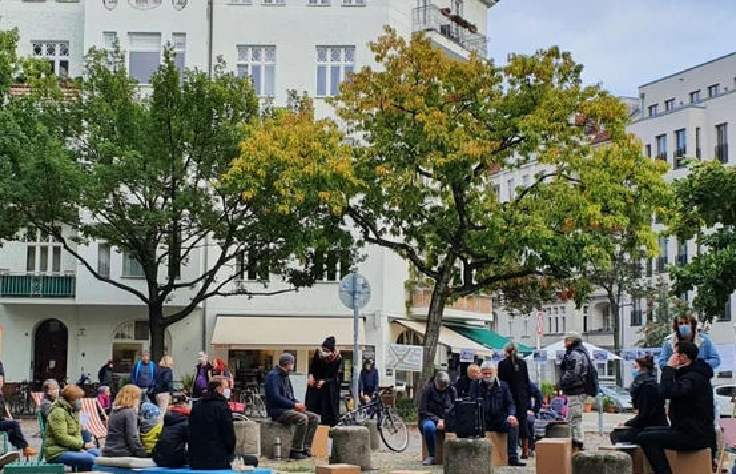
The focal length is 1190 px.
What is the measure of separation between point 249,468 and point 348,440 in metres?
3.67

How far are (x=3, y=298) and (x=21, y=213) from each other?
32.9 ft

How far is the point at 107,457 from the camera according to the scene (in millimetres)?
13807

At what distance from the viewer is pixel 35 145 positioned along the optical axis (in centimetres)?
3241

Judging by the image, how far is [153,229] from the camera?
33.2 metres

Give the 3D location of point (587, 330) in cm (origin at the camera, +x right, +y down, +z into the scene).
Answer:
(1426, 611, 7876)

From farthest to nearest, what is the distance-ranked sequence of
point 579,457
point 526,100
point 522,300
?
point 522,300 > point 526,100 > point 579,457

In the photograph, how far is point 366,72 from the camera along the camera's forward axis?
28.1m

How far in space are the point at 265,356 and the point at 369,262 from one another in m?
5.06

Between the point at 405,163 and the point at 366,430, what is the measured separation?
38.8 ft

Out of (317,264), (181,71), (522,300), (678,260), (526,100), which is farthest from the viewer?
(678,260)

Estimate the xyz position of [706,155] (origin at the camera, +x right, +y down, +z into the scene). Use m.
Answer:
(18.99, -4.61, 68.51)

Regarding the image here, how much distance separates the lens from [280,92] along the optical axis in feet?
145

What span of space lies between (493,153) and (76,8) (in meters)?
23.1

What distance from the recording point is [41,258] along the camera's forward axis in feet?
142

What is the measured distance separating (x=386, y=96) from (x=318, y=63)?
56.2 ft

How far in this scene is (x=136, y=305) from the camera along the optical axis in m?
42.2

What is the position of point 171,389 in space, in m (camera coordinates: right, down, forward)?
(-3.79, 2.94, 22.83)

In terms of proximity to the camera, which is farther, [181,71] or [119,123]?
[181,71]

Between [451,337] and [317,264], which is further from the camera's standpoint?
[451,337]

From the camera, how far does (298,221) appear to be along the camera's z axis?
3096cm

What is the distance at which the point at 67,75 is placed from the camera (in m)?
42.8

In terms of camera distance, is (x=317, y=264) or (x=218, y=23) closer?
(x=317, y=264)
